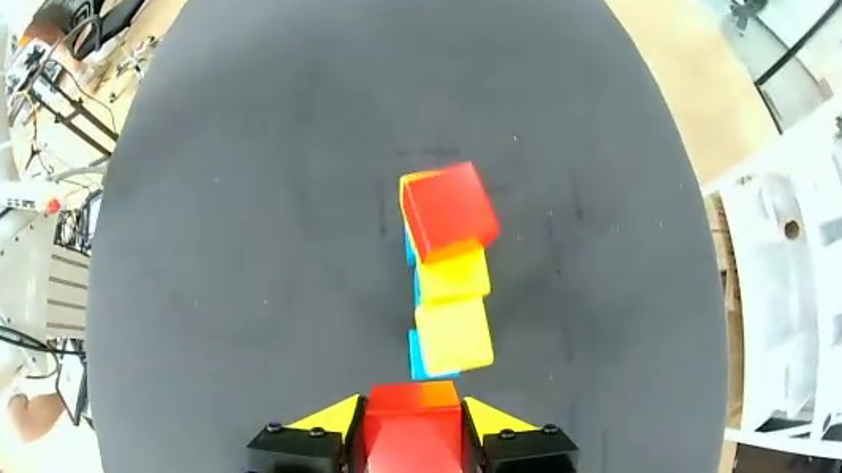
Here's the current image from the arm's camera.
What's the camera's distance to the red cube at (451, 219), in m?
about 0.125 m
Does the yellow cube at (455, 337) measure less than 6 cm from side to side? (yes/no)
yes
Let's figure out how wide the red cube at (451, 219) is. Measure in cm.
about 3.3 cm
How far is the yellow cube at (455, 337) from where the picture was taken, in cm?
about 14.7 cm
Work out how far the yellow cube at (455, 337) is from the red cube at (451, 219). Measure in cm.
about 5.3 cm
